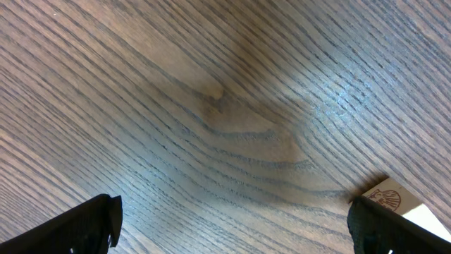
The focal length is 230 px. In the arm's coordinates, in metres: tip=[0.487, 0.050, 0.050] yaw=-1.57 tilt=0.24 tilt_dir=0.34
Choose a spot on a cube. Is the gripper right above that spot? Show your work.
Cube: pixel (396, 201)
Going straight down, the gripper lands at: (231, 161)
Error right in the picture ≈ 0.095 m
Error up in the picture ≈ -0.015 m
Picture right, in the arm's axes = (cos(yaw), sin(yaw)) = (cos(-1.57), sin(-1.57)) = (0.001, -1.000)
Picture up, in the arm's axes = (-sin(yaw), cos(yaw)) = (1.000, 0.001)
Move = error right × picture right + error up × picture up = 0.095 × (0.001, -1.000) + (-0.015) × (1.000, 0.001) = (-0.015, -0.095) m
New position = tip + move = (0.487, 0.050) + (-0.015, -0.095) = (0.472, -0.045) m
Length of the move = √((-0.015)² + (-0.095)²) = 0.096 m
Lined up (within 0.02 m)? 0.096 ≥ 0.02, so no
